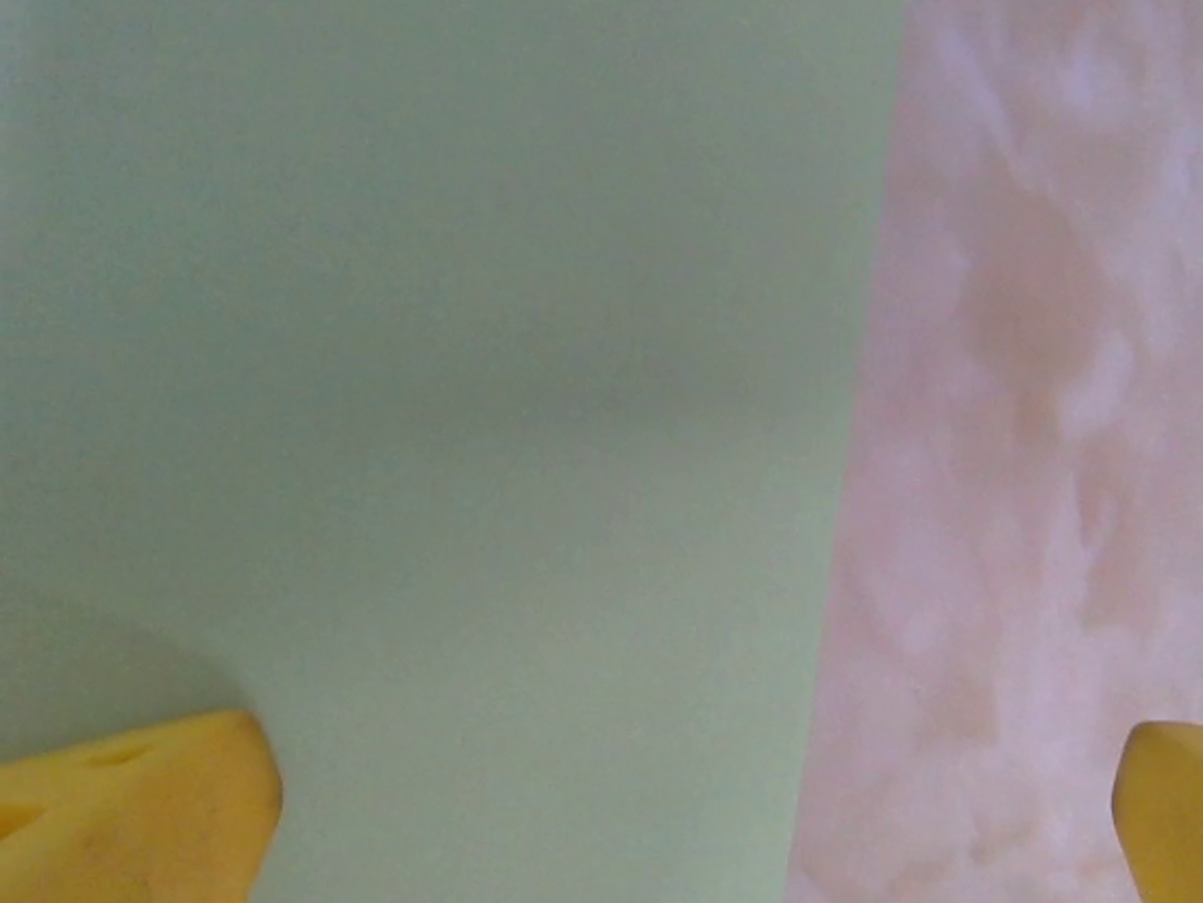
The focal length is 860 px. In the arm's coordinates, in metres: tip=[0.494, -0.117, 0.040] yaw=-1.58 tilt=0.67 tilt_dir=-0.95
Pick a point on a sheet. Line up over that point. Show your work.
Sheet: at (436, 399)
Spot straight below the gripper: (590, 693)
Error right in the image ~ -0.020 m
Error up in the image ~ 0.039 m
Image right, in the arm's axes = (cos(yaw), sin(yaw)) = (cos(-1.58), sin(-1.58)) = (-0.009, -1.000)
Image up, in the arm's axes = (-sin(yaw), cos(yaw)) = (1.000, -0.009)
Move = error right * image right + error up * image up = -0.020 * (-0.009, -1.000) + 0.039 * (1.000, -0.009) = (0.039, 0.020) m
Target = tip + move = (0.494, -0.117) + (0.039, 0.020) = (0.533, -0.097) m
Distance to move = sqrt(0.039**2 + 0.020**2) = 0.044 m
Lined up before the move (within 0.02 m)? 0.044 >= 0.02, so no
